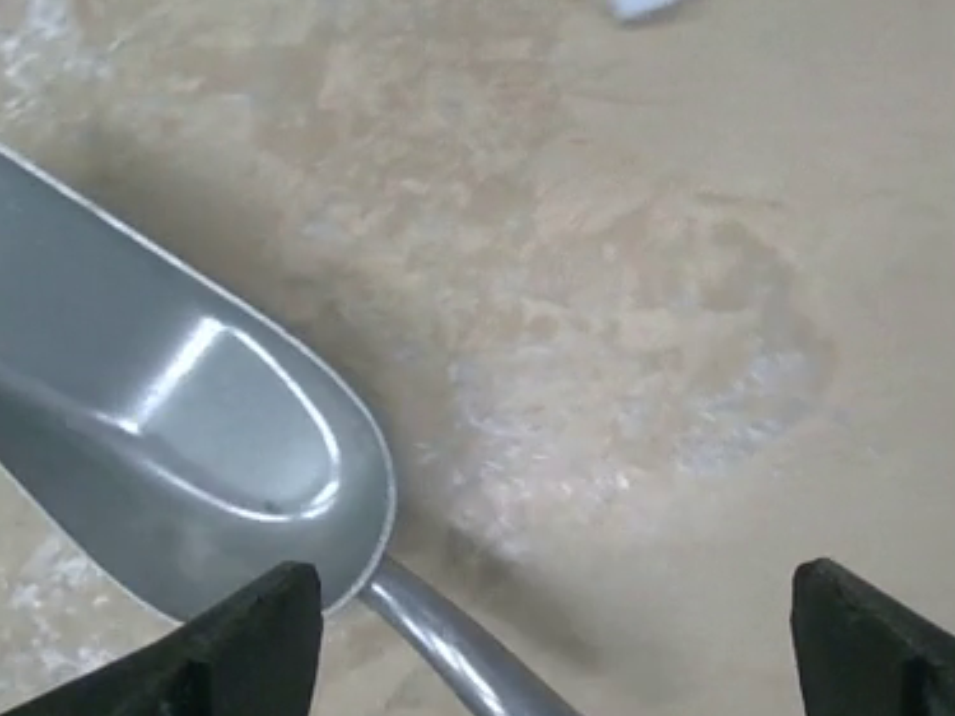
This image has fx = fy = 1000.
How far past the fingertips, in the pointing direction, is the shiny metal scoop? A rough figure will do.
Roughly 10 centimetres.
Does the shiny metal scoop lie on the left-hand or right-hand side of the gripper?
Left.
